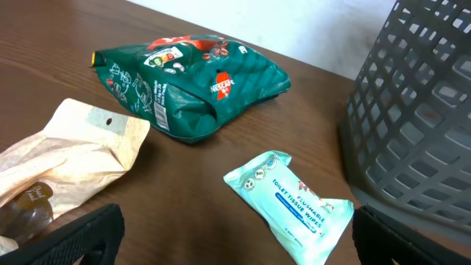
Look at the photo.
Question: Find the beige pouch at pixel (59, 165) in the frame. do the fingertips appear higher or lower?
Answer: lower

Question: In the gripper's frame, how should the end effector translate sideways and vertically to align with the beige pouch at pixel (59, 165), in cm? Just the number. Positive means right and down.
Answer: -14.1, 3.5

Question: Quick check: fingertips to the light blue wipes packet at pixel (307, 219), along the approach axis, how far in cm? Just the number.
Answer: 9.2

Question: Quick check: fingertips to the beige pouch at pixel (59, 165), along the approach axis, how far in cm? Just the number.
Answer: 8.7

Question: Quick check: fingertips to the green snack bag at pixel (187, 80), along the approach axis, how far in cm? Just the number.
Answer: 20.4

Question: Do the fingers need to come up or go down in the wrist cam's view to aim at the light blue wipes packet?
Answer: down

